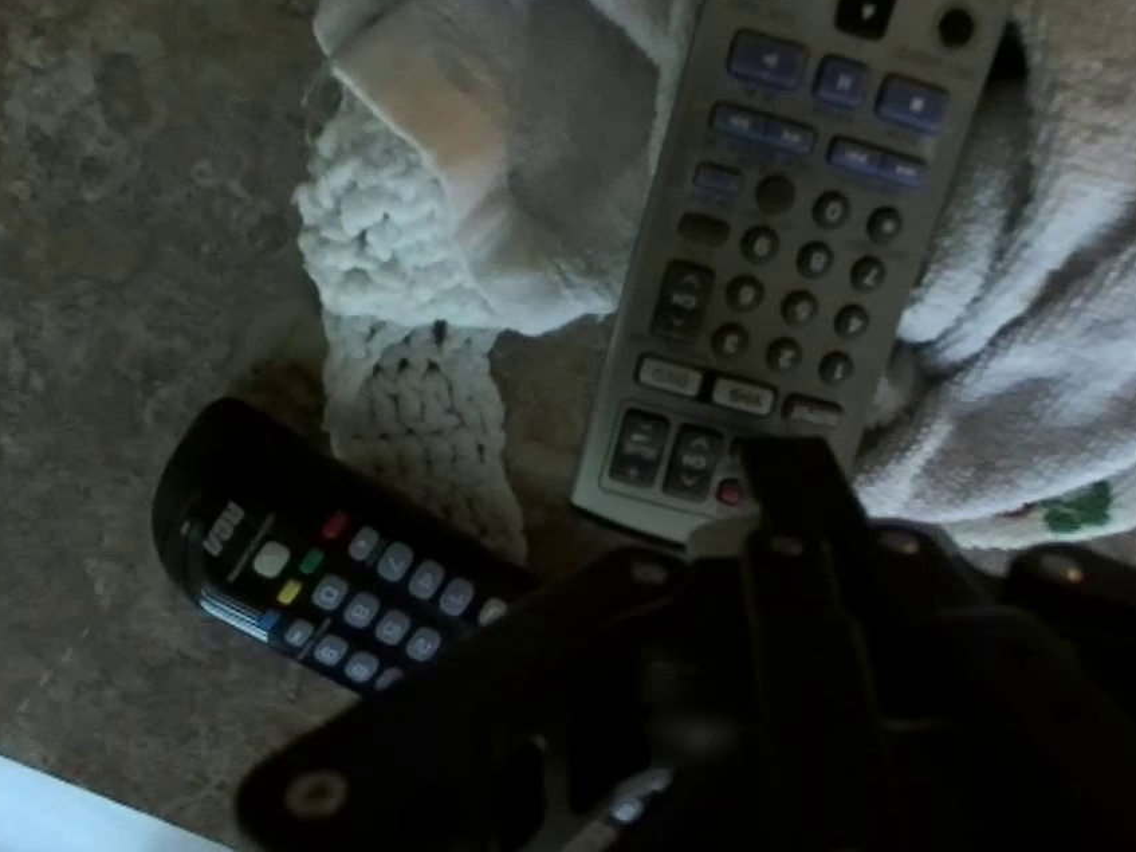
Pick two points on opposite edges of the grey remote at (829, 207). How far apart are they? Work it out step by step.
Physical span ~ 4.9 cm
Endpoints: (657, 165), (931, 232)
Span in pixels = sqrt((931 - 657)**2 + (232 - 165)**2) = 282 px
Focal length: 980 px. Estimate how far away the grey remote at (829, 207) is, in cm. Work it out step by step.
Distance from the camera = focal length * physical span / span in pixels = 980 * 4.9 / 282 = 17.0 cm
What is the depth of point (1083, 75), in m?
0.161
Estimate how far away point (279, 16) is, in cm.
21.4
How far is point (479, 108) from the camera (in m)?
0.178
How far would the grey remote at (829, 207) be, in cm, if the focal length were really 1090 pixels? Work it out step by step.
Distance from the camera = focal length * physical span / span in pixels = 1090 * 4.9 / 282 = 18.9 cm
